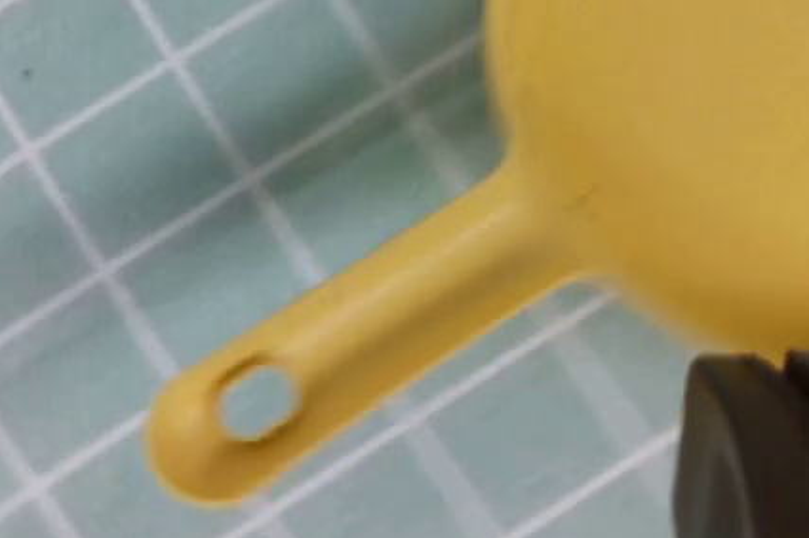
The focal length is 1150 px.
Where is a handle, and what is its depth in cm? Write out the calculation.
Position in the image: (474, 261)
Edge pixels: (159, 471), (539, 218)
Apparent span = √((539 − 159)² + (471 − 218)²) = 457 px
Actual span ≈ 10.4 cm
Distance = focal length × actual span / apparent span = 1150 × 10.4 / 457 = 26.2 cm
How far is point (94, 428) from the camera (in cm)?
34.3
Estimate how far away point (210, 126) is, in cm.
34.4
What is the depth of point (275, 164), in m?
0.341
